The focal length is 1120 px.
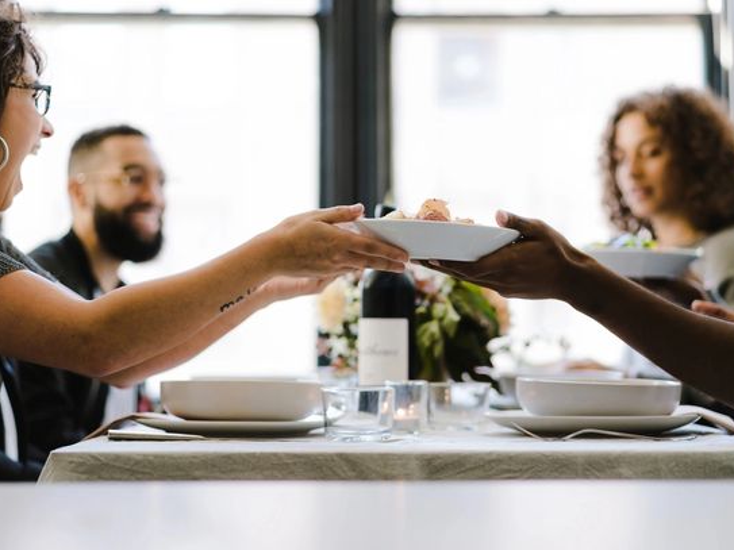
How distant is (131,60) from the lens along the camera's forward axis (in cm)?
421

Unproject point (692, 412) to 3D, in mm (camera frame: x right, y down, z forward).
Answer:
(480, 203, 1626)

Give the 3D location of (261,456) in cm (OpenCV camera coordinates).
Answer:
(-13, 23, 139)

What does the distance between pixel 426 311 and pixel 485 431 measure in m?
0.59

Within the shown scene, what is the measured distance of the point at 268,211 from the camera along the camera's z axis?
13.8 ft

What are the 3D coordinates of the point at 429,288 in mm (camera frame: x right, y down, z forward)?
(127, 28, 2276)

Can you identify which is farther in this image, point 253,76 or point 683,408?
point 253,76

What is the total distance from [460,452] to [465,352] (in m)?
0.89

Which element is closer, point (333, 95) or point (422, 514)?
point (422, 514)

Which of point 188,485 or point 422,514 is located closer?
point 422,514

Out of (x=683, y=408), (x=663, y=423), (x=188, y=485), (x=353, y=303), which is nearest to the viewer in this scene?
(x=188, y=485)

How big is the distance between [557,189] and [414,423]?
8.85 ft

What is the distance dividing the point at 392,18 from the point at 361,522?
388 cm

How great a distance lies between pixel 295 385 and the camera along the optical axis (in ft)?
5.17

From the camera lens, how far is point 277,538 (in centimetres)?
49

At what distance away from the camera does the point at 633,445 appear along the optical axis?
4.78 feet

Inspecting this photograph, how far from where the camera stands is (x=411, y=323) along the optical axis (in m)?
2.11

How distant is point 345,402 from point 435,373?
2.48 feet

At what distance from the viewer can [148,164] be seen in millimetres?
3507

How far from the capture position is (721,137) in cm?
359

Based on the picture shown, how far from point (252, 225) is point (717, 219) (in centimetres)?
169

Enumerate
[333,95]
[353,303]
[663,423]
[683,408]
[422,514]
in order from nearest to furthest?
[422,514] → [663,423] → [683,408] → [353,303] → [333,95]

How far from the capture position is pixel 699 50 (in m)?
4.22
